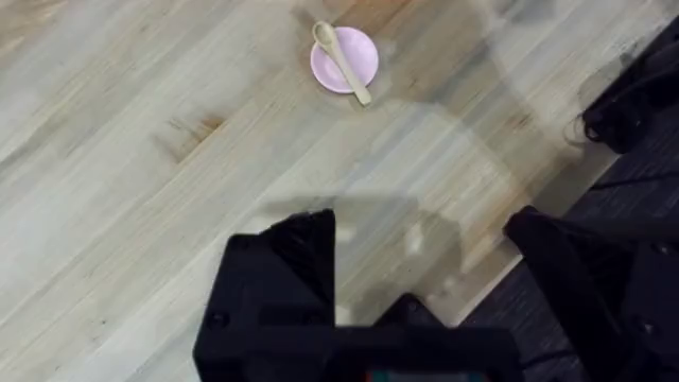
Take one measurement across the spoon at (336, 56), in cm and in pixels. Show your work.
True span ≈ 11.4 cm
Endpoints: (318, 23), (363, 105)
Span in pixels = √((363 - 318)² + (105 - 23)²) = 94 px
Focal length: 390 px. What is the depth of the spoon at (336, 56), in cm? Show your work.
Distance from the camera = focal length · true span / span in pixels = 390 · 11.4 / 94 = 47.3 cm
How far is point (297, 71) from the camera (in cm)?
45.6
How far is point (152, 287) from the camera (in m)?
0.430
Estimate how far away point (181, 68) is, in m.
0.449
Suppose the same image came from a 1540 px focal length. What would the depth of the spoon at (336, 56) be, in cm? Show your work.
Distance from the camera = focal length · true span / span in pixels = 1540 · 11.4 / 94 = 186.8 cm
